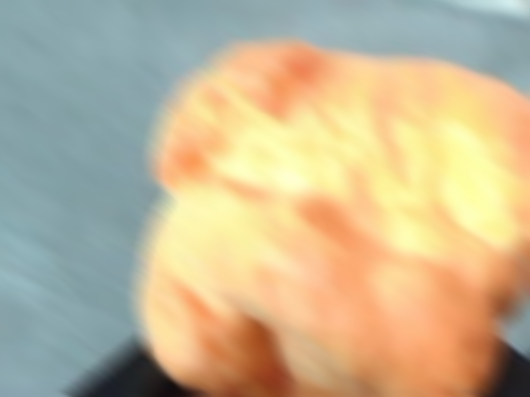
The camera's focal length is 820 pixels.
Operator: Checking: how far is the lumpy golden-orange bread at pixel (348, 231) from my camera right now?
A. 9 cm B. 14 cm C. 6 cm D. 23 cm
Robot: A
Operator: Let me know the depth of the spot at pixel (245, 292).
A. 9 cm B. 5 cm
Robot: A
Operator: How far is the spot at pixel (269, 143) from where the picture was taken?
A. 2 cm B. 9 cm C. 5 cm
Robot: B
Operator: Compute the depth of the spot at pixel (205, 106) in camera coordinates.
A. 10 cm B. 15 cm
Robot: A
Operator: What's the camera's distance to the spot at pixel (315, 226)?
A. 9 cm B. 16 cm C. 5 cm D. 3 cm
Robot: A
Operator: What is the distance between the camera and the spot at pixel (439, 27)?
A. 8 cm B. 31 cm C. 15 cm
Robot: B
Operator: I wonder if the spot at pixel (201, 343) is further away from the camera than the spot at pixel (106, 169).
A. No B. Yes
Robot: A
